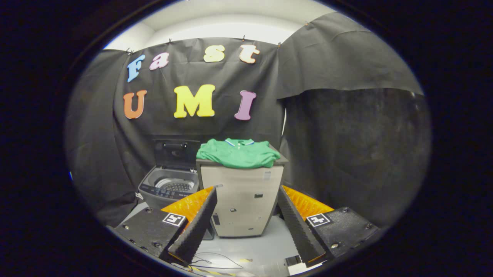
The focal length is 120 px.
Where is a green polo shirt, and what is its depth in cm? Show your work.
Location: (237, 153)
Edges: (197, 151), (280, 155)
Apparent span = √((280 - 197)² + (155 - 151)²) = 83 px
Actual span ≈ 35.0 cm
Distance from the camera = focal length · actual span / apparent span = 120 · 35.0 / 83 = 50.6 cm
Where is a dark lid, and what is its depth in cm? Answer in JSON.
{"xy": [175, 151], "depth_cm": 70.0}
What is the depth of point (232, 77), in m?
0.93
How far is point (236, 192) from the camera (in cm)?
52.4
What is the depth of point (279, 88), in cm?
93.6
